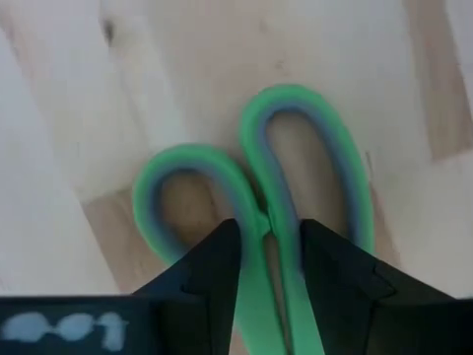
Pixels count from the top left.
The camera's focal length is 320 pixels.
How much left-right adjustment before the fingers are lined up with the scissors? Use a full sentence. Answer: Compared with the fingertips, the scissors sit off to the side by 2.2 cm to the left.
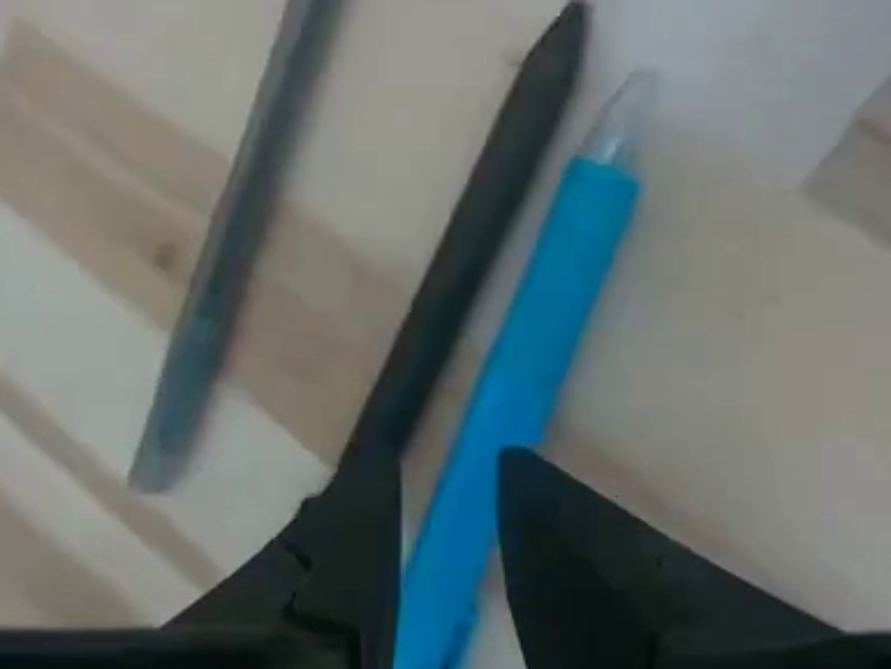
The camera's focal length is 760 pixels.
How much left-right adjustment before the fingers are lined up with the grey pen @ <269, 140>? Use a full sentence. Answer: Compared with the fingertips, the grey pen @ <269, 140> sits off to the side by 3.2 cm to the left.
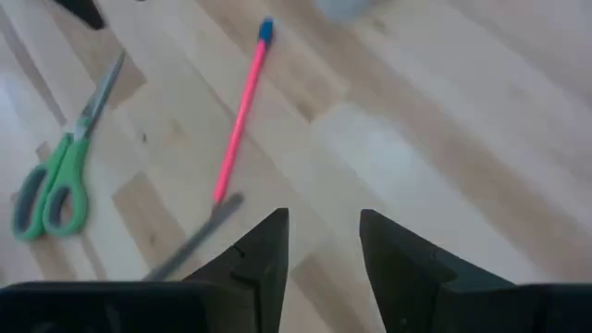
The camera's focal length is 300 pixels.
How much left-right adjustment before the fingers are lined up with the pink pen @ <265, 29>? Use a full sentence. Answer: Compared with the fingertips, the pink pen sits off to the side by 4.0 cm to the left.
